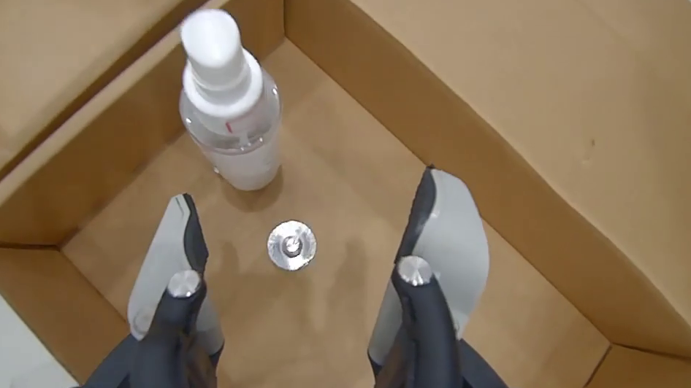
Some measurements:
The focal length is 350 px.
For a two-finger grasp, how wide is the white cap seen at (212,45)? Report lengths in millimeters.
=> 15 mm
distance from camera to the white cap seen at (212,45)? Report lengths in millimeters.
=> 92 mm
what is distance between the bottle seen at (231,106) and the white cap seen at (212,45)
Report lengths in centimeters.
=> 2.5 cm
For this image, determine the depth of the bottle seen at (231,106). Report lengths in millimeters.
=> 115 mm
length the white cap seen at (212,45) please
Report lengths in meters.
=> 0.023 m
